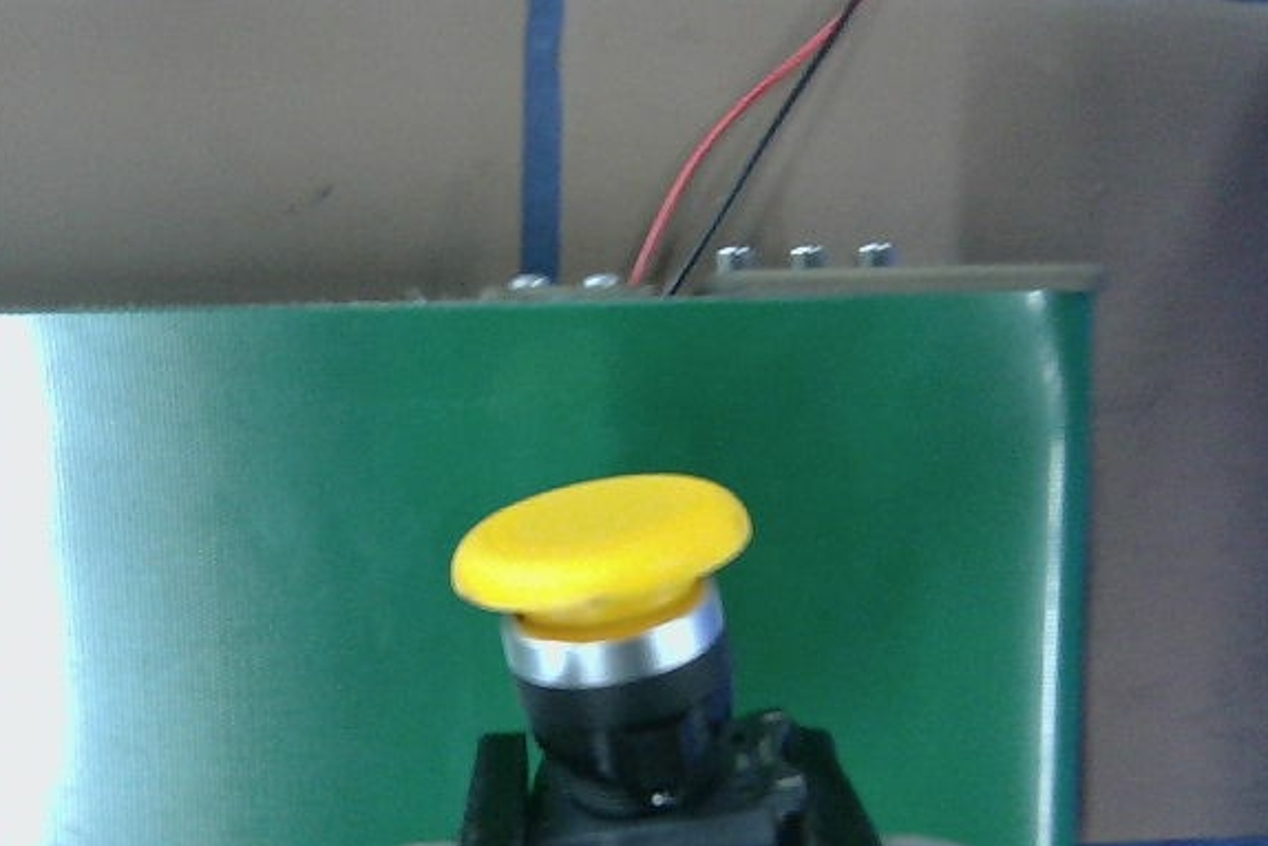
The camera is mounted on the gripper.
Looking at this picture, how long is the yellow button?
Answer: Around 4.3 centimetres, longest side.
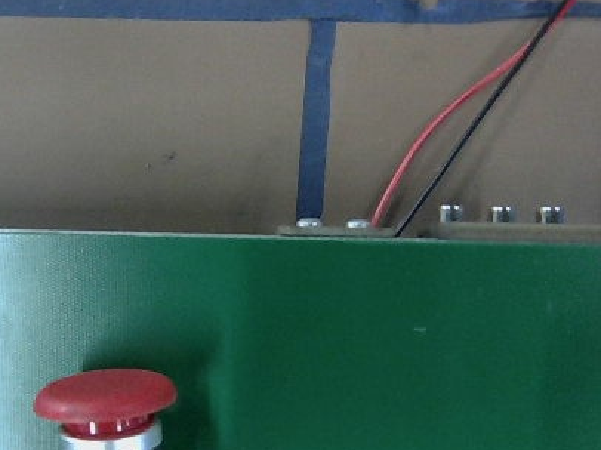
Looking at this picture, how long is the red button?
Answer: Around 3.8 centimetres, longest side.
